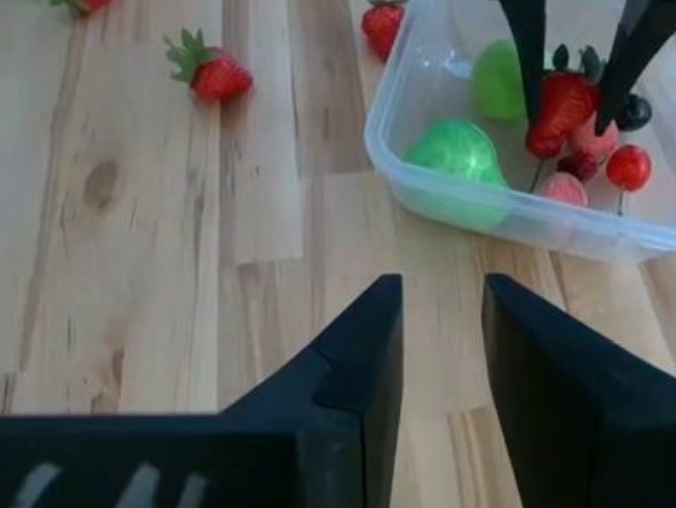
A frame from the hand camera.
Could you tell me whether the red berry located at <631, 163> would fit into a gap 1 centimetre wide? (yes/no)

No

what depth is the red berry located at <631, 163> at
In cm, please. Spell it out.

Thirty-one centimetres

